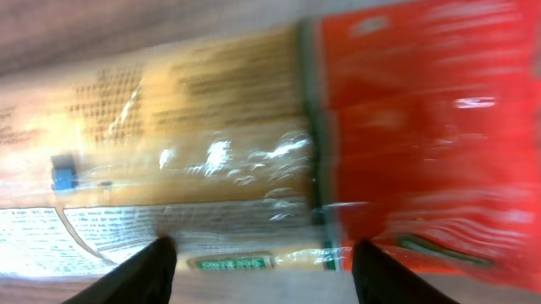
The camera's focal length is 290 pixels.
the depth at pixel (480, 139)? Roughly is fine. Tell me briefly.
Estimated at 9 cm.

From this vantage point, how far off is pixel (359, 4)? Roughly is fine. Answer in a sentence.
Pixel (359, 4) sits about 9 cm away.

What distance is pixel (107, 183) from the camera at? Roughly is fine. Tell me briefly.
Approximately 11 cm.

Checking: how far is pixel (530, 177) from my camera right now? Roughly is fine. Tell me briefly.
Around 9 cm.

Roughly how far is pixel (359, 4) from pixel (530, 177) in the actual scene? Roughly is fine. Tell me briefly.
Approximately 8 cm.

